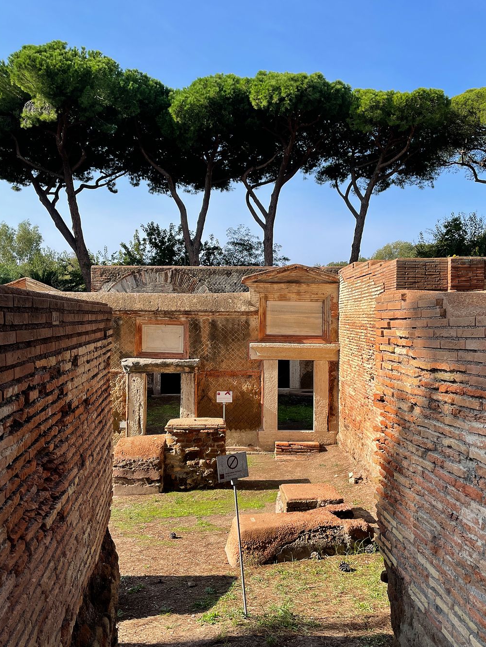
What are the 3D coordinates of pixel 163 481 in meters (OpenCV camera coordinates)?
(-1.50, 3.02, 9.38)

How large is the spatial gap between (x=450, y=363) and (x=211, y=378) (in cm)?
925

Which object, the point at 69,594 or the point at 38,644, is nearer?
the point at 38,644

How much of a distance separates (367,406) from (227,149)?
52.8 ft

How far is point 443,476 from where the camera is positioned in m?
2.95

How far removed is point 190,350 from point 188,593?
22.9 feet

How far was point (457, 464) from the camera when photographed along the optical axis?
9.18 feet

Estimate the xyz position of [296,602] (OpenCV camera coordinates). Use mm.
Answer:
(558, 2939, 5122)

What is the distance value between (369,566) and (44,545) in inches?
184

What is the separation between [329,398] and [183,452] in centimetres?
421

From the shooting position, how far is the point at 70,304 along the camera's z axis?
3251 mm

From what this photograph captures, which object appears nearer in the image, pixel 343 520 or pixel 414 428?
pixel 414 428

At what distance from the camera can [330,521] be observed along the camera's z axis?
642 centimetres

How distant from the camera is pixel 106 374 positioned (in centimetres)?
474

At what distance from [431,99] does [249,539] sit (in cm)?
1985

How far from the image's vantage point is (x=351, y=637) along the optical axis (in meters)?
4.47

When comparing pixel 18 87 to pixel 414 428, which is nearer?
pixel 414 428

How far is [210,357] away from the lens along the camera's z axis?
39.2ft

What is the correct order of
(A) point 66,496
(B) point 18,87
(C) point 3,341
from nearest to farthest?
1. (C) point 3,341
2. (A) point 66,496
3. (B) point 18,87

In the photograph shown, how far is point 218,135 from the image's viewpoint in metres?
21.6

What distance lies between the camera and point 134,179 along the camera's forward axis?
76.0ft

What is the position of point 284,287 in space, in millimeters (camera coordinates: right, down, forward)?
(1010, -866, 12070)

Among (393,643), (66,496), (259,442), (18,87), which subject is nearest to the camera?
(66,496)
